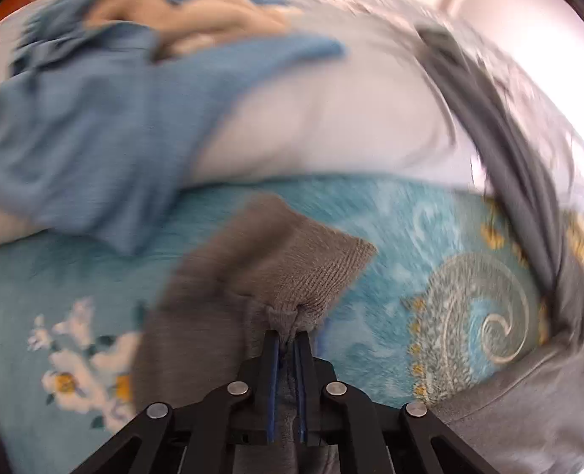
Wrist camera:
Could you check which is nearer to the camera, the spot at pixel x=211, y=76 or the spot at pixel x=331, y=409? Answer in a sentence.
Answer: That would be the spot at pixel x=331, y=409.
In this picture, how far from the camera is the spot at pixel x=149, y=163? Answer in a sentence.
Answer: The camera is 137 mm from the spot at pixel x=149, y=163.
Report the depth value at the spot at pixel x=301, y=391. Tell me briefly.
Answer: 74 mm, roughly.
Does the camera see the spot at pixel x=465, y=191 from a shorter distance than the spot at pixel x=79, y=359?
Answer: nope
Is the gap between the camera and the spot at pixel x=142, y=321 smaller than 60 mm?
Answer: nope
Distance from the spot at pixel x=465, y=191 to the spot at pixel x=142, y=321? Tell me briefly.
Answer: About 299 mm.
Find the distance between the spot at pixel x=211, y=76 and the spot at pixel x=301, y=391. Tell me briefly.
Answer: ~204 mm
